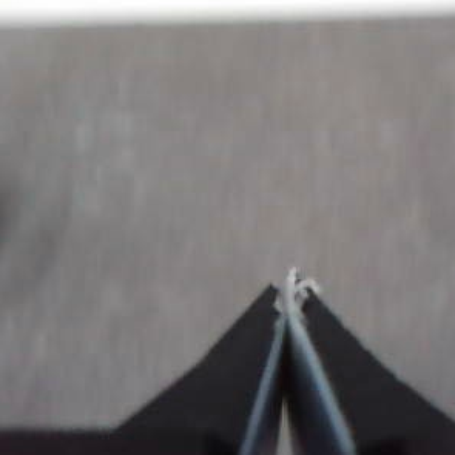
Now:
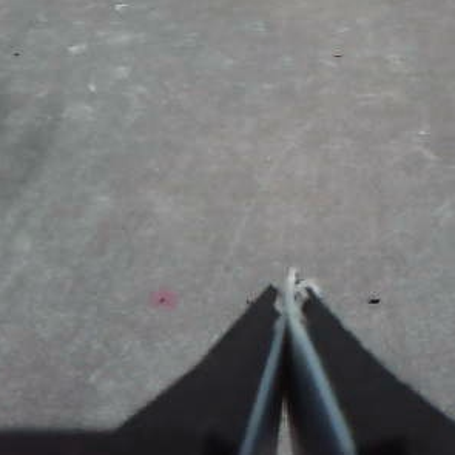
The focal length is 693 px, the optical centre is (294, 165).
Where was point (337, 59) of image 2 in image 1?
[331, 138]
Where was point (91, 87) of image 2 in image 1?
[98, 174]
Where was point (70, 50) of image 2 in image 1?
[77, 137]
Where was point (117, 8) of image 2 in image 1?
[121, 93]
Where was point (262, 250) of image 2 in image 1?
hidden
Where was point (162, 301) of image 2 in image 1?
hidden
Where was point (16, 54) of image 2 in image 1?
[25, 144]
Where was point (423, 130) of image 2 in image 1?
[414, 209]
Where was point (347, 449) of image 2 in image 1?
on the gripper
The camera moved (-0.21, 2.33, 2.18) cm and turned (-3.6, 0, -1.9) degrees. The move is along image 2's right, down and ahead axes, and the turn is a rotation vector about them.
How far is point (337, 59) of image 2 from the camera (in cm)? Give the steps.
Match in image 1: (331, 138)
Lens distortion: small
Corrected for the turn = (331, 138) rotated by (3.6, 0, 1.9) degrees = (333, 95)
Parallax in y = 95 − 59 = 36 px
Pixels from centre = 95 − 165 = -70 px
Depth = (focal length × move down − pixels from centre × move ahead) / parallax = (693 × 2.33 − (-70) × 2.18) / 36 = (1614.69 − (-152.6)) / 36 = 1767.29 / 36 = 49.1 cm
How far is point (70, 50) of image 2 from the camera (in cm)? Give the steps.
Match in image 1: (77, 137)
Lens distortion: small
Corrected for the turn = (77, 137) rotated by (3.6, 0, 1.9) degrees = (78, 86)
Parallax in y = 86 − 50 = 36 px
Pixels from centre = 86 − 165 = -79 px
Depth = (focal length × move down − pixels from centre × move ahead) / parallax = (693 × 2.33 − (-79) × 2.18) / 36 = (1614.69 − (-172.22)) / 36 = 1786.91 / 36 = 49.6 cm
